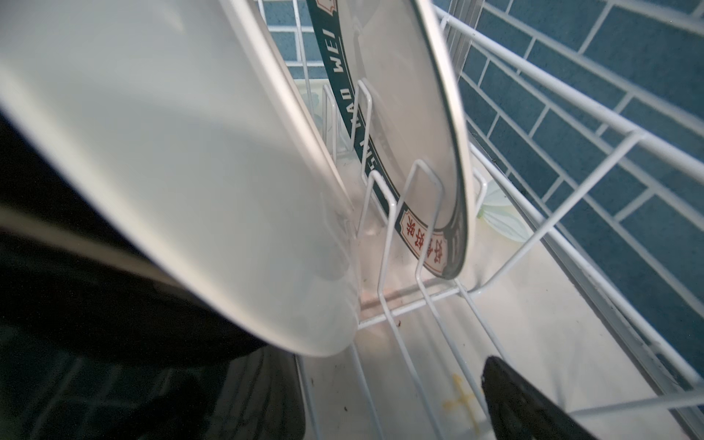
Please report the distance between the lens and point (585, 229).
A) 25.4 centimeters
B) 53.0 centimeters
A)
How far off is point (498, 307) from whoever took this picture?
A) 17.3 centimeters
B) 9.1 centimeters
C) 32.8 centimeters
A)
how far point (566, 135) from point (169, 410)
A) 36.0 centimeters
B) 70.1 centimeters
A)
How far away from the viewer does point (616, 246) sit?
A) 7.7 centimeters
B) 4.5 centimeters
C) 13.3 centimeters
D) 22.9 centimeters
D)
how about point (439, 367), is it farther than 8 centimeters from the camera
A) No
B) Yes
B)
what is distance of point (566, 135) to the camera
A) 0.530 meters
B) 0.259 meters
B)
